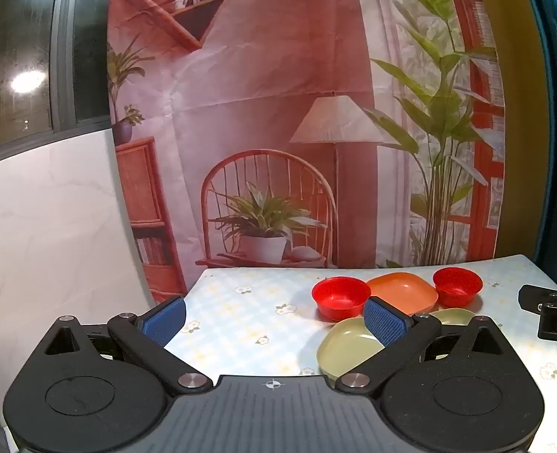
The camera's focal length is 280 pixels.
Prompt: distance from camera to the green plate at <347, 349>?
(A) 6.2 inches
(B) 17.4 inches
(C) 8.7 inches
(D) 12.3 inches
Response: B

Prompt: Is the distance from the camera to the orange plate at <403, 290> smaller than the distance from the camera to the white panel at <49, 223>?
(A) Yes
(B) No
Response: A

Prompt: I need to know which is nearer the camera, the red bowls at <340, 296> or pixel <235, 248>.
(A) pixel <235, 248>
(B) the red bowls at <340, 296>
Response: B

